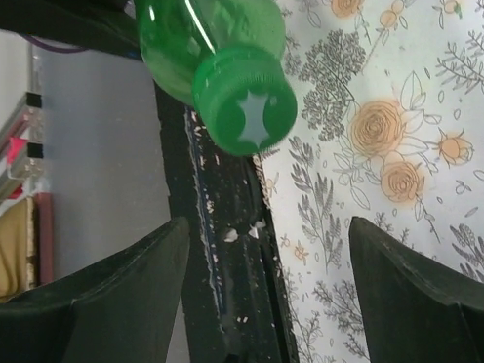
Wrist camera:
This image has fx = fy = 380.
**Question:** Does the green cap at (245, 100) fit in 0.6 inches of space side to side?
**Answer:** nope

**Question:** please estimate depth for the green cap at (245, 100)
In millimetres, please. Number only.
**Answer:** 113

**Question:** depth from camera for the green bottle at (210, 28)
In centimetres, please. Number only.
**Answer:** 13.8

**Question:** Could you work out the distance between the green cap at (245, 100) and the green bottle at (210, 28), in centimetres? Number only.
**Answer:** 4.2

